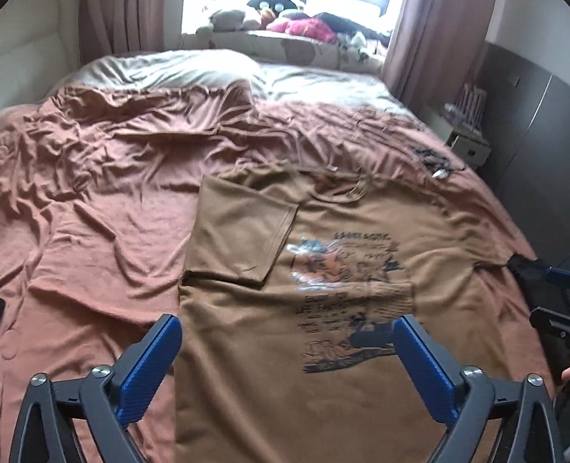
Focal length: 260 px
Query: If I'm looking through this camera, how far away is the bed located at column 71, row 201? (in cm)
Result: 41.2
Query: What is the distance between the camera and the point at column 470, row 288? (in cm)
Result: 39.3
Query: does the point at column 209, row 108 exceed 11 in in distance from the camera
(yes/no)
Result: yes
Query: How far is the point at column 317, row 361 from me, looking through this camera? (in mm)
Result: 286
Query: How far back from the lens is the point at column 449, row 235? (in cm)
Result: 49.0
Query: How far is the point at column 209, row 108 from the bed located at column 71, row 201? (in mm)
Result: 458
